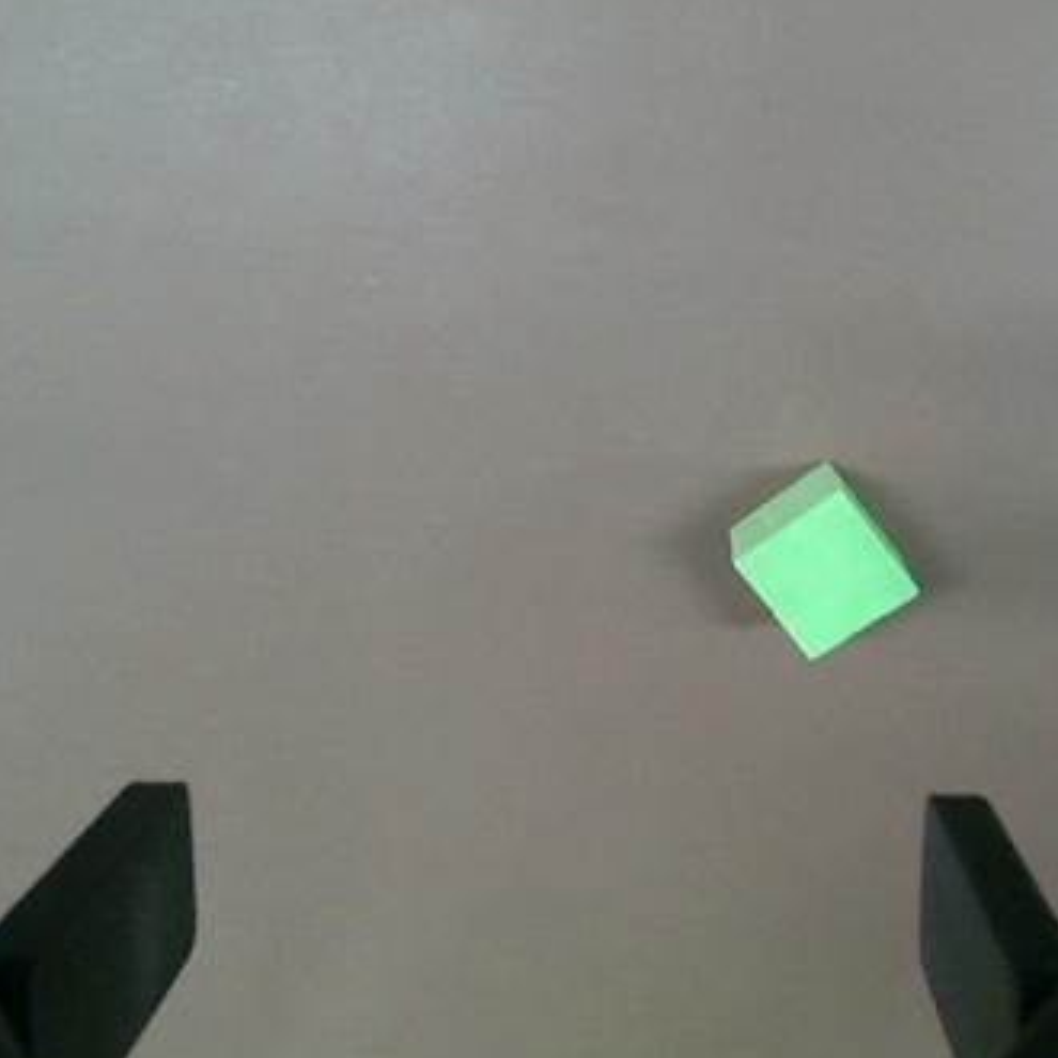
> Can I get the width of the green cube? Report lengths in centimeters. Round it. Tell me briefly.
Around 6 cm across.
